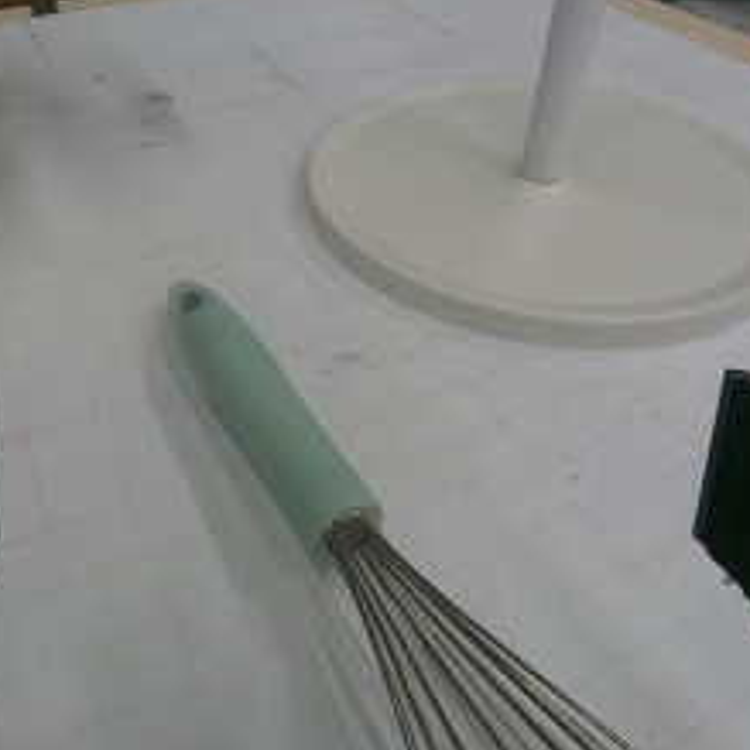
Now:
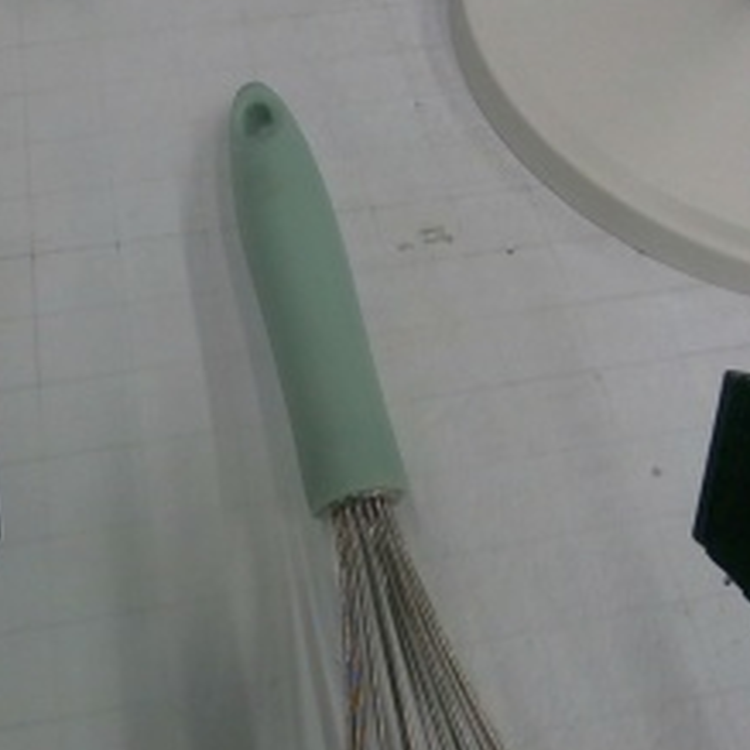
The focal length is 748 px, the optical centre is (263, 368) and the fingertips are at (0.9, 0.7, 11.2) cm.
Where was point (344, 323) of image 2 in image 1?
[297, 409]
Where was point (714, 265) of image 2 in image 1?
[561, 332]
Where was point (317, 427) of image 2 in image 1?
[294, 482]
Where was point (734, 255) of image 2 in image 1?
[569, 320]
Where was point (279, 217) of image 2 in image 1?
[226, 352]
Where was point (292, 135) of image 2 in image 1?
[221, 307]
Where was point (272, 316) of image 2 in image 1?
[238, 422]
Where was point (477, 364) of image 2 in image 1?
[409, 436]
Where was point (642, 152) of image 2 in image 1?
[480, 273]
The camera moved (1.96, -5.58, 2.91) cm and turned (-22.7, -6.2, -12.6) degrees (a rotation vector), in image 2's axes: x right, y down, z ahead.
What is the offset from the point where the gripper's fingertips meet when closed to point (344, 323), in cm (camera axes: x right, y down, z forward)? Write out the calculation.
Match in image 1: (297, 409)
Lens distortion: small
Corrected for the turn = (297, 409) rotated by (22.7, 6.2, 12.6) degrees = (407, 120)
Disparity in y = 120 − 323 = -203 px
Pixels from centre = 120 − 368 = -248 px
Depth = (focal length × move down − pixels from centre × move ahead) ÷ disparity = (748 × (-5.58) − (-248) × 2.91) ÷ (-203) = (-4173.84 − (-721.68)) ÷ (-203) = -3452.16 ÷ (-203) = 17.0 cm
Right of the camera = (x − centre x) × depth ÷ focal length = (344 − 263) × 17.0 ÷ 748 = 1.8 cm
Down from the camera = (y − centre y) × depth ÷ focal length = (323 − 368) × 17.0 ÷ 748 = -1.0 cm
Offset = (right, down, depth) − fingertips = (1.8, -1.0, 17.0) − (0.9, 0.7, 11.2) = (0.9, -1.7, 5.8) cm
Between the fingers? no
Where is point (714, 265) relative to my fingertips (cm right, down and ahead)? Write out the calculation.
Match in image 1: (561, 332)
Lens distortion: small
Corrected for the turn = (561, 332) rotated by (22.7, 6.2, 12.6) degrees = (728, 93)
Disparity in y = 93 − 265 = -172 px
Pixels from centre = 93 − 368 = -275 px
Depth = (focal length × move down − pixels from centre × move ahead) ÷ disparity = (748 × (-5.58) − (-275) × 2.91) ÷ (-172) = (-4173.84 − (-800.25)) ÷ (-172) = -3373.59 ÷ (-172) = 19.6 cm
Right of the camera = (x − centre x) × depth ÷ focal length = (714 − 263) × 19.6 ÷ 748 = 11.8 cm
Down from the camera = (y − centre y) × depth ÷ focal length = (265 − 368) × 19.6 ÷ 748 = -2.7 cm
Offset = (right, down, depth) − fingertips = (11.8, -2.7, 19.6) − (0.9, 0.7, 11.2) = (10.9, -3.4, 8.4) cm
Between the fingers? no
